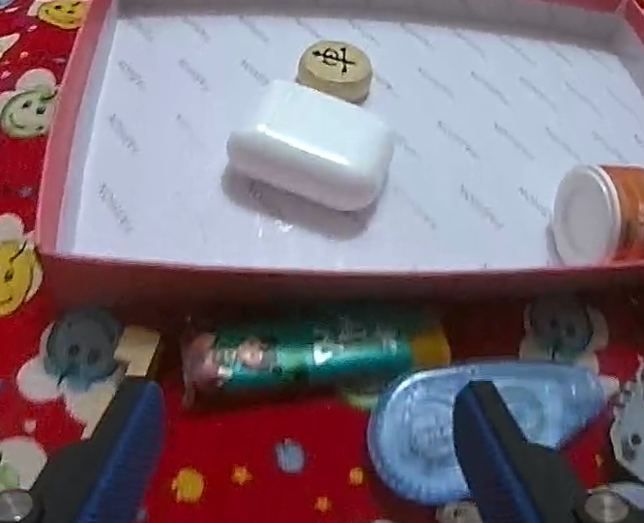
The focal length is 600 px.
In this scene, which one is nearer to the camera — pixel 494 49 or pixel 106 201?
pixel 106 201

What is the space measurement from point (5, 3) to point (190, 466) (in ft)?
0.864

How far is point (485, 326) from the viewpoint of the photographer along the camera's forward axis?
0.641 feet

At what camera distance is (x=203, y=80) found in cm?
23.7

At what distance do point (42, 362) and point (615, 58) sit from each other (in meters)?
0.323

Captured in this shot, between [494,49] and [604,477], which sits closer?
[604,477]

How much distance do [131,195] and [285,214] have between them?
55 mm

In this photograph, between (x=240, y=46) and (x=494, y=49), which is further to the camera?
(x=494, y=49)

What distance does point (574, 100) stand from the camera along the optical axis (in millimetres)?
269

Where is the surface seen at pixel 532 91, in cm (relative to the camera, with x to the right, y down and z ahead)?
(10.2, -8.1, 26.5)

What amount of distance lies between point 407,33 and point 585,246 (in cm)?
14.3

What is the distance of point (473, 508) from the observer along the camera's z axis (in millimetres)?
161

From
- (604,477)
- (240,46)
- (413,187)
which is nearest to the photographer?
(604,477)

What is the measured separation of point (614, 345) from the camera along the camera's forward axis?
0.198 m

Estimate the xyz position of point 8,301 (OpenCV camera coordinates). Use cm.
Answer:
(-10.3, 1.4, 17.6)

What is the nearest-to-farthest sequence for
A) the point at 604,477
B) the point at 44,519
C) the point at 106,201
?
the point at 44,519 → the point at 604,477 → the point at 106,201

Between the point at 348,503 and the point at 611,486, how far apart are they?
86mm

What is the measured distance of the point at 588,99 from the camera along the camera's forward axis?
270mm

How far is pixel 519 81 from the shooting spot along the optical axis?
0.268 m

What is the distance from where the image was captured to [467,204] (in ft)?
0.723

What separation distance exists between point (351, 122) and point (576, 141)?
0.378 ft

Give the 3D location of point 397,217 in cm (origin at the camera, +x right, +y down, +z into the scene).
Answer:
(2.7, -1.6, 21.3)

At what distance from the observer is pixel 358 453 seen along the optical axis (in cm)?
16.8
